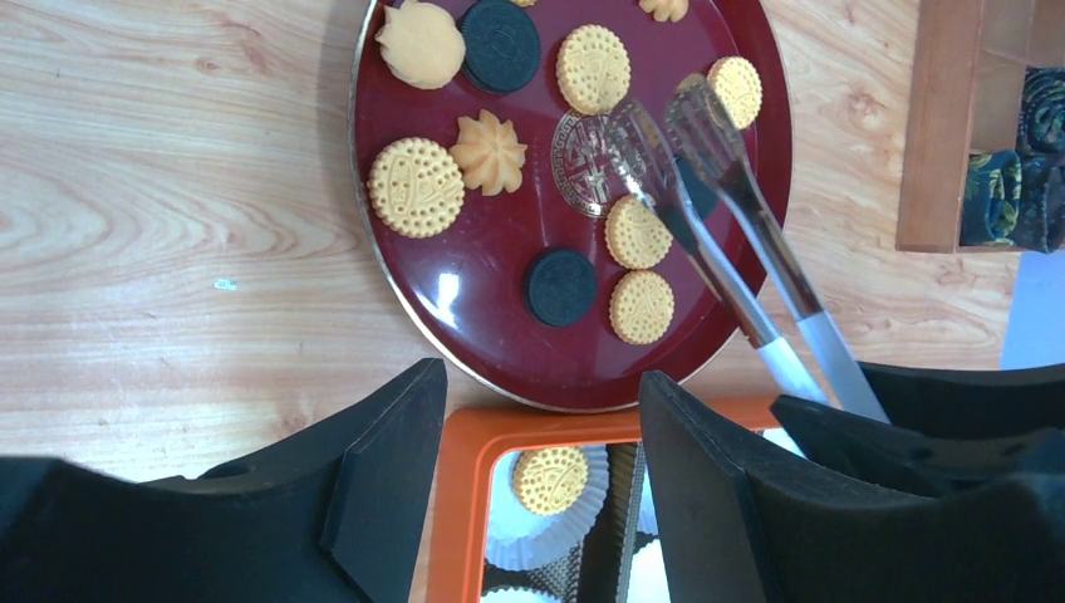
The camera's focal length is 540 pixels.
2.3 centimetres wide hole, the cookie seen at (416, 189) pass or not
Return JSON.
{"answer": false}
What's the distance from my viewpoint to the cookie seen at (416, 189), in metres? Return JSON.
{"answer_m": 0.267}
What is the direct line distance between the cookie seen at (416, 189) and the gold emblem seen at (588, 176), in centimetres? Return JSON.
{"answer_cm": 11.0}
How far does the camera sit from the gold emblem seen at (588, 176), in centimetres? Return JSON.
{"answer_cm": 32.8}
